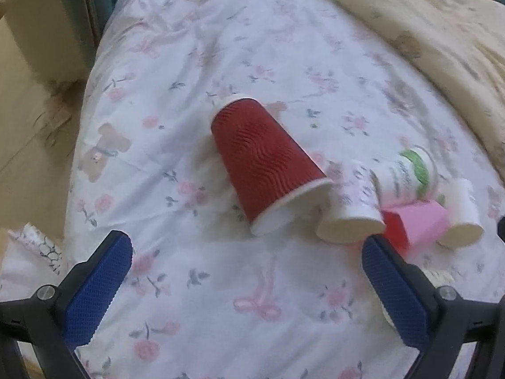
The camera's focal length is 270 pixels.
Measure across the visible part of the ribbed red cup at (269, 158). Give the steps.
True span: about 6.9 cm
Endpoints: (229, 176), (299, 146)
Span in the image = sqrt((299 - 229)^2 + (176 - 146)^2) = 76 px
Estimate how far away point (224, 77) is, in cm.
34.7
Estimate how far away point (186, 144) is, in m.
0.292
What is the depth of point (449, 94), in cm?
40.5
